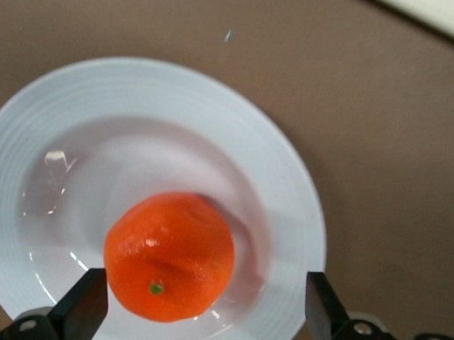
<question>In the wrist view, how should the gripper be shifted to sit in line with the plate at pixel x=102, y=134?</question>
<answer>6.5cm left, then 7.5cm up</answer>
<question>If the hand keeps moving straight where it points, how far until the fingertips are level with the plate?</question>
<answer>About 4.3cm</answer>
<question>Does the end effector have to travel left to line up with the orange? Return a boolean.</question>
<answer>True</answer>
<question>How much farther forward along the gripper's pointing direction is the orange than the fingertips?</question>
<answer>About 0.6cm</answer>
